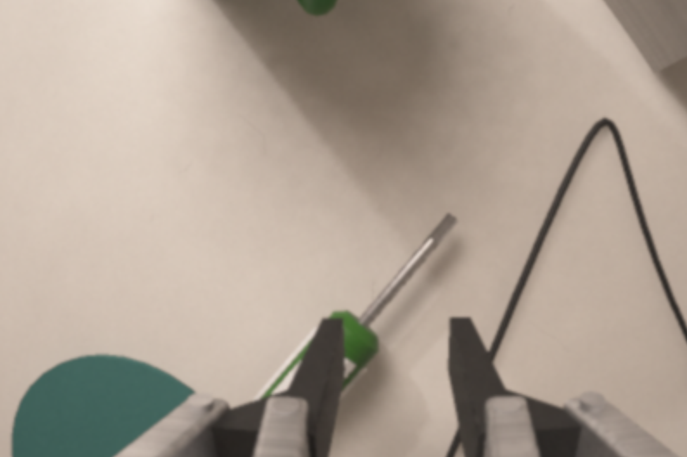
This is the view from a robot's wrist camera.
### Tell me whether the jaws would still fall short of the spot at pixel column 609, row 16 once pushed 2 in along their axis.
yep

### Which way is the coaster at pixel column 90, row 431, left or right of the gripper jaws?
left

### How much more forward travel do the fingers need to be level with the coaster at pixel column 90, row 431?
0.6 in

